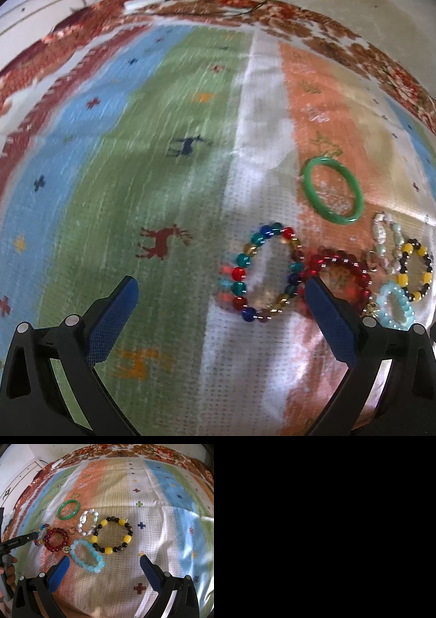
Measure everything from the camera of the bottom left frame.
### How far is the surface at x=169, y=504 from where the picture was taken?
~170 mm.

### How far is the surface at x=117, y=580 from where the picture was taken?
~128 mm.

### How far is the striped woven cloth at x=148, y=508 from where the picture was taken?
~177 mm.

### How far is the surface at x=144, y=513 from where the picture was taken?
~175 mm.

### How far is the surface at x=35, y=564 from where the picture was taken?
~162 mm.

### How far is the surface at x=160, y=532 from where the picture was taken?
~149 mm.

